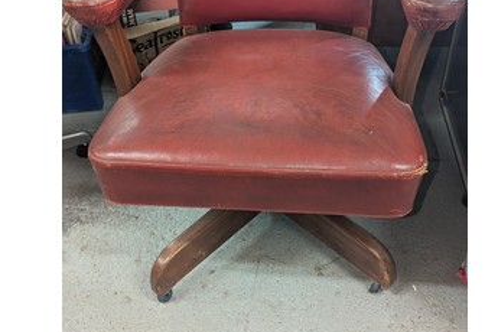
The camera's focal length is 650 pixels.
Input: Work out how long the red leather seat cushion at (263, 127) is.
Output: 19.3 in
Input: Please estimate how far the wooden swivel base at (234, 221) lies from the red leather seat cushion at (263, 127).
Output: 14.4 in
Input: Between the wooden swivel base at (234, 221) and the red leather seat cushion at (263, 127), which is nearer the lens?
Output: the red leather seat cushion
